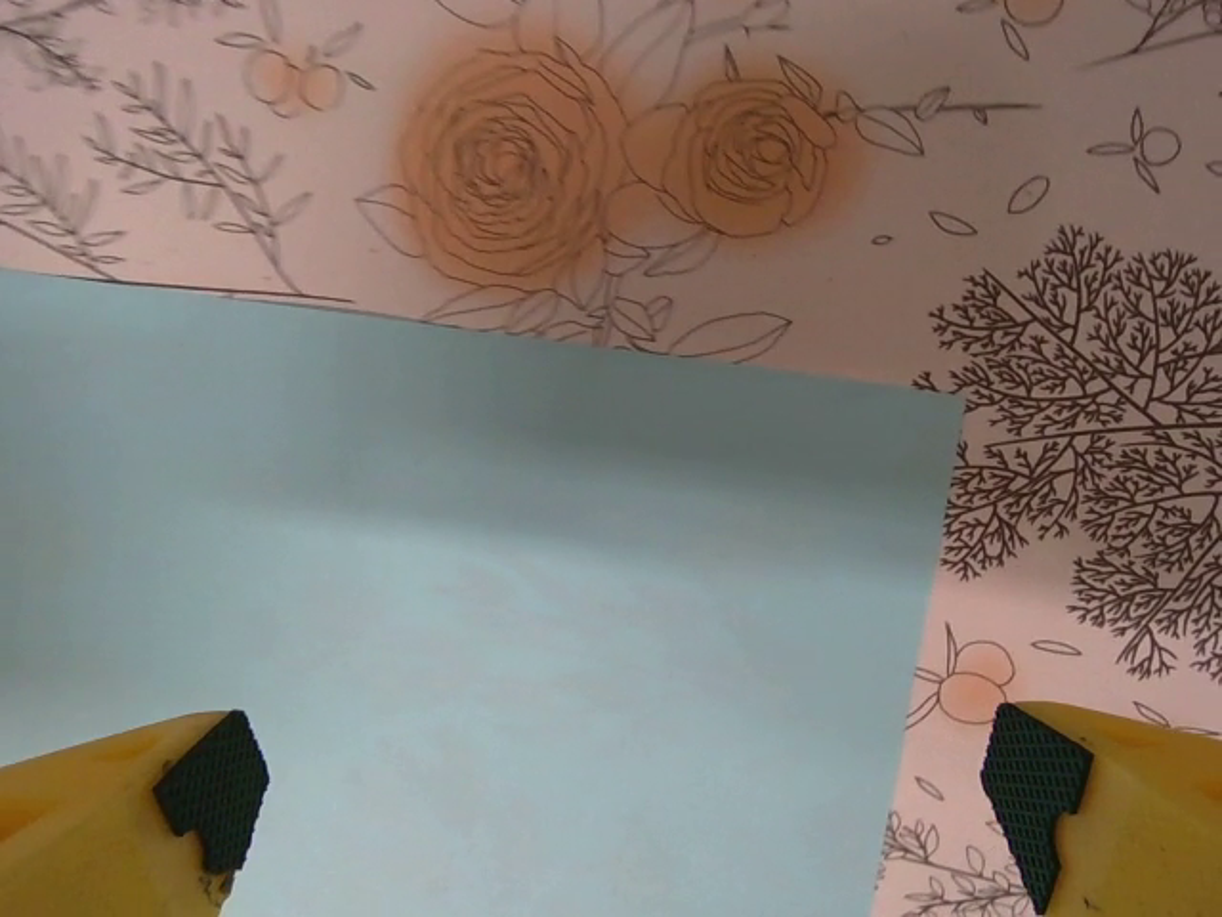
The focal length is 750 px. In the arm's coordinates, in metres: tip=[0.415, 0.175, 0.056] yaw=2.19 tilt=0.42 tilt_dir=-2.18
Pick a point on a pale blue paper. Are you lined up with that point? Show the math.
Pale blue paper: at (558, 616)
Going straight down, the gripper lands at: (656, 645)
Offset right in the image ~ -0.017 m
Offset up in the image ~ 0.005 m
Image right, in the arm's axes = (cos(yaw), sin(yaw)) = (cos(2.19), sin(2.19)) = (-0.580, 0.814)
Image up, in the arm's axes = (-sin(yaw), cos(yaw)) = (-0.814, -0.580)
Move = offset right * image right + offset up * image up = -0.017 * (-0.580, 0.814) + 0.005 * (-0.814, -0.580) = (0.006, -0.017) m
New position = tip + move = (0.415, 0.175) + (0.006, -0.017) = (0.421, 0.158) m
Distance to move = sqrt(0.006**2 + (-0.017)**2) = 0.018 m
Lined up (within 0.02 m)? 0.018 < 0.02, so yes
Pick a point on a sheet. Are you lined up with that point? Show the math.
Sheet: at (951, 195)
Going straight down, the gripper lands at: (656, 645)
Offset right in the image ~ 0.050 m
Offset up in the image ~ 0.076 m
Image right, in the arm's axes = (cos(yaw), sin(yaw)) = (cos(2.19), sin(2.19)) = (-0.580, 0.814)
Image up, in the arm's axes = (-sin(yaw), cos(yaw)) = (-0.814, -0.580)
Move = offset right * image right + offset up * image up = 0.050 * (-0.580, 0.814) + 0.076 * (-0.814, -0.580) = (-0.091, -0.003) m
New position = tip + move = (0.415, 0.175) + (-0.091, -0.003) = (0.324, 0.172) m
Distance to move = sqrt((-0.091)**2 + (-0.003)**2) = 0.091 m
Lined up (within 0.02 m)? 0.091 >= 0.02, so no
